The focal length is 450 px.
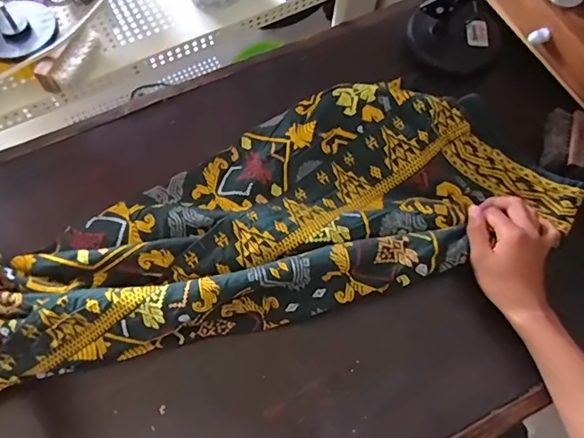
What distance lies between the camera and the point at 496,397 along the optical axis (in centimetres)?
51.7

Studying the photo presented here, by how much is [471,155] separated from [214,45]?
688mm

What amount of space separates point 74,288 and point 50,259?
0.045 metres

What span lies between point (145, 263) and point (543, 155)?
545mm

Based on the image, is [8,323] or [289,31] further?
[289,31]

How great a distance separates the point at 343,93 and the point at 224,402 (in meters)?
0.418

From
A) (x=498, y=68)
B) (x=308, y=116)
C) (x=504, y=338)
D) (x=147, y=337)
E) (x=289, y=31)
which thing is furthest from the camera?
(x=289, y=31)

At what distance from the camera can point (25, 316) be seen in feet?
1.602

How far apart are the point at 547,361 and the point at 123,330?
466mm

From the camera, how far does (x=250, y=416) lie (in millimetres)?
501

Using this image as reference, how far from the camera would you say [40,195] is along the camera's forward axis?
1.946 ft

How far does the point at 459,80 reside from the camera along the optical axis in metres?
0.682

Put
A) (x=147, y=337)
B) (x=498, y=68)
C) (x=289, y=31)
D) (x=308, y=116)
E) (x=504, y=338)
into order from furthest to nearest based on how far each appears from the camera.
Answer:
(x=289, y=31), (x=498, y=68), (x=308, y=116), (x=504, y=338), (x=147, y=337)

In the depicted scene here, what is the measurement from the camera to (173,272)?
0.523 metres

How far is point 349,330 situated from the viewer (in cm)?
54.1

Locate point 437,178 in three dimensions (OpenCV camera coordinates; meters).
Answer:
(0.191, -0.054, 0.601)

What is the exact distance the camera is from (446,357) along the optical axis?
1.740 ft

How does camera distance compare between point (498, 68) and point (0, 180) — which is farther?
point (498, 68)

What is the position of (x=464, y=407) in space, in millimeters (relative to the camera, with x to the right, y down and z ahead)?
(196, 214, 517)

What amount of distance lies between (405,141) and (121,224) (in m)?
0.374

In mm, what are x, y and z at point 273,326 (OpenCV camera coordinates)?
(-23, 129, 535)

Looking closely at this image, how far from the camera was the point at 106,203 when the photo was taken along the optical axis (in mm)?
619
